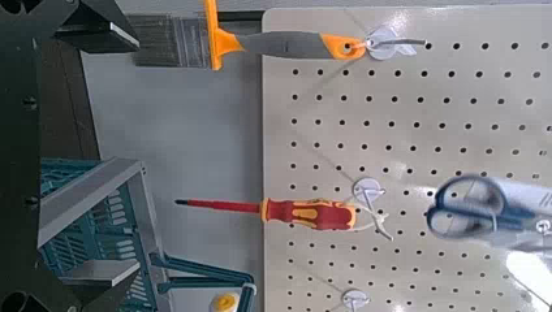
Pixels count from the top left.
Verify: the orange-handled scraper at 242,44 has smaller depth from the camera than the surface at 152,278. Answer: yes
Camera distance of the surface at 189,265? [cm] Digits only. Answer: 33.2
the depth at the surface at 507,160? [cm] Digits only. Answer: 33.0
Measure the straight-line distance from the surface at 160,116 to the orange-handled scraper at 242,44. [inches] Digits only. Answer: 7.6
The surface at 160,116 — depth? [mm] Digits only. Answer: 394
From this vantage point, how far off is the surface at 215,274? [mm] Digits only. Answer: 328
